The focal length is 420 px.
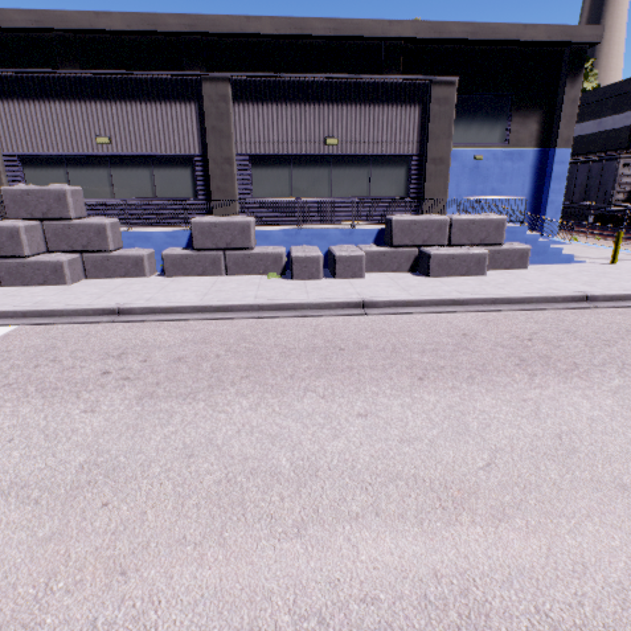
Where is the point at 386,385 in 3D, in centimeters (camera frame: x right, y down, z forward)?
(113, 111, 659)

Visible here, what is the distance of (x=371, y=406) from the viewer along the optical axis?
593cm

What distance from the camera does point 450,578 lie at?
3.23 m

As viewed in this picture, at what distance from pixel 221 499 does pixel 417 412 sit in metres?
2.89

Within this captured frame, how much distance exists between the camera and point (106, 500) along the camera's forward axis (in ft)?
13.6

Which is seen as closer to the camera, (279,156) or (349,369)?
(349,369)

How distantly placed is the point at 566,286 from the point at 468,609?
11443mm

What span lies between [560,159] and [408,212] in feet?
48.8

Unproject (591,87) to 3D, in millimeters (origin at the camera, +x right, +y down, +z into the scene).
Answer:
(27576, -22570, 42570)

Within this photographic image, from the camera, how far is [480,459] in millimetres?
4704

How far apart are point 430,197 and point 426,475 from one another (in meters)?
13.8

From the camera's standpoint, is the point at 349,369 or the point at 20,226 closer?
the point at 349,369

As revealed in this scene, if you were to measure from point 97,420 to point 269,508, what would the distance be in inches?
119

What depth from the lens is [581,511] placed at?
12.8ft

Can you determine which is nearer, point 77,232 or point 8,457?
point 8,457

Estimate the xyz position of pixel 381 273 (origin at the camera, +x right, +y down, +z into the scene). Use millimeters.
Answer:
(2268, -1416, 14412)

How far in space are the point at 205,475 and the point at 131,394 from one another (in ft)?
8.27

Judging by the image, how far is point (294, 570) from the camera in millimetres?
3325

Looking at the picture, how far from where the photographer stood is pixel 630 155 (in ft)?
91.6

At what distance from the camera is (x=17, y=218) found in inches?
521

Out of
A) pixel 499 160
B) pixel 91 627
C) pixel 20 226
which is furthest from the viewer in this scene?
pixel 499 160

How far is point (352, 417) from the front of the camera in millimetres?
5655

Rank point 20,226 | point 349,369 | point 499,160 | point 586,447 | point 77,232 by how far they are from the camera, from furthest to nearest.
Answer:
point 499,160
point 77,232
point 20,226
point 349,369
point 586,447
